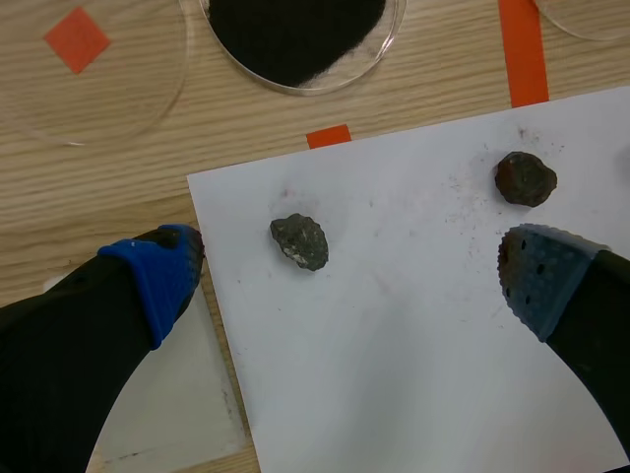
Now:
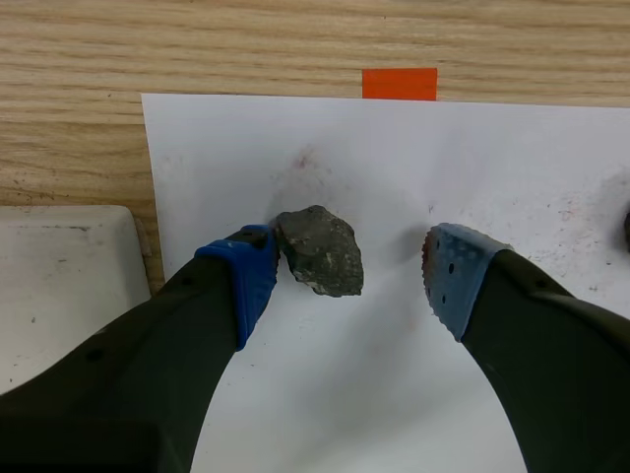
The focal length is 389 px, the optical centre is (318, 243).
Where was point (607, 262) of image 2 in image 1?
[498, 212]
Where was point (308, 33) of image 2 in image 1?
[271, 123]
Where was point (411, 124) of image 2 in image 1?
[342, 157]
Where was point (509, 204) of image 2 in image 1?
[418, 189]
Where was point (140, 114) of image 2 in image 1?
[187, 187]
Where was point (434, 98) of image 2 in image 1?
[350, 139]
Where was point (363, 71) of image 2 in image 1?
[306, 135]
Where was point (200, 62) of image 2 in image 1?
[216, 151]
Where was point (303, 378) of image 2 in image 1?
[322, 350]
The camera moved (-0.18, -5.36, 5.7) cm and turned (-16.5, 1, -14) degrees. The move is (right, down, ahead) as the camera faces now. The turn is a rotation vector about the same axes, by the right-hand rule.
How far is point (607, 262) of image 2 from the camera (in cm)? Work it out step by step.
Match in image 1: (498, 212)
Lens distortion: small
Without the rotation = (498, 212) rotated by (16.5, -1, 14) degrees = (515, 143)
Disparity in y = 143 - 262 = -119 px
Pixels from centre = 143 - 243 = -100 px
Depth = (focal length * move down - pixels from centre * move ahead) / disparity = (389 * (-5.36) - (-100) * 5.7) / (-119) = (-2085.04 - (-570)) / (-119) = -1515.04 / (-119) = 12.7 cm
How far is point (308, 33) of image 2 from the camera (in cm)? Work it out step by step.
Match in image 1: (271, 123)
Lens distortion: small
Without the rotation = (271, 123) rotated by (16.5, -1, 14) degrees = (307, -26)
Disparity in y = -26 - 33 = -59 px
Pixels from centre = -26 - 243 = -269 px
Depth = (focal length * move down - pixels from centre * move ahead) / disparity = (389 * (-5.36) - (-269) * 5.7) / (-59) = (-2085.04 - (-1533.3)) / (-59) = -551.74 / (-59) = 9.4 cm
